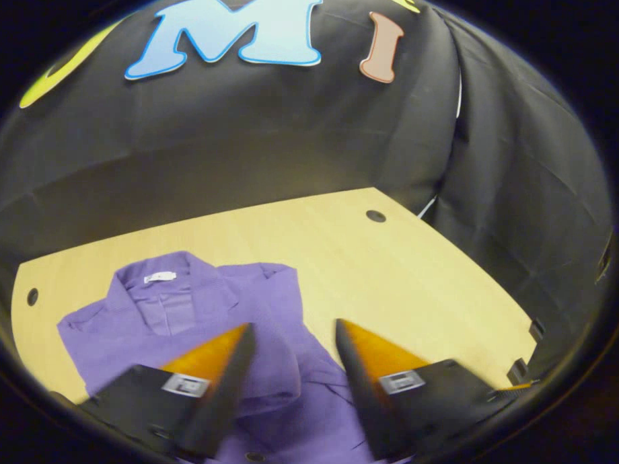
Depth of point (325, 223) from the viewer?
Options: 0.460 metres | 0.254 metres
0.460 metres
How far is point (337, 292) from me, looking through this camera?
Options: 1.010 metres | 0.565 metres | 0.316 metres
0.316 metres
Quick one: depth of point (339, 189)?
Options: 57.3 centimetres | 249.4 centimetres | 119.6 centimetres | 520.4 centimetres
57.3 centimetres
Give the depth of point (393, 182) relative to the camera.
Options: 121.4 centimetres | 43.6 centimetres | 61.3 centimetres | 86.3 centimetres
61.3 centimetres
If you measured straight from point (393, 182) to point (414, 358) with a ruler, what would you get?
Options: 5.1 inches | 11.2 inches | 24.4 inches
24.4 inches
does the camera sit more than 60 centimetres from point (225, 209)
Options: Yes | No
No
